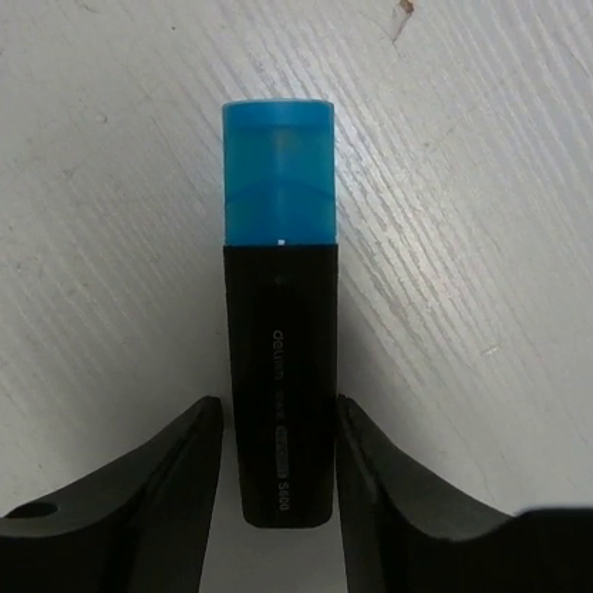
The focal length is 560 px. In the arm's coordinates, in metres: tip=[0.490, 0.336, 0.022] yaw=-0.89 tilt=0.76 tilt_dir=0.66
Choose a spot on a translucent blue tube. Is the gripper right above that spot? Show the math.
Translucent blue tube: at (279, 141)
Spot straight below the gripper: (276, 411)
Gap right in the picture ≈ 0.001 m
Gap up in the picture ≈ 0.065 m
Picture right, in the arm's axes = (cos(yaw), sin(yaw)) = (cos(-0.89), sin(-0.89)) = (0.629, -0.777)
Picture up, in the arm's axes = (-sin(yaw), cos(yaw)) = (0.777, 0.629)
Move = gap right · picture right + gap up · picture up = 0.001 · (0.629, -0.777) + 0.065 · (0.777, 0.629) = (0.051, 0.040) m
Goal = tip + move = (0.490, 0.336) + (0.051, 0.040) = (0.541, 0.376) m
Distance to move = √(0.051² + 0.040²) = 0.065 m
Lined up (within 0.02 m)? 0.065 ≥ 0.02, so no
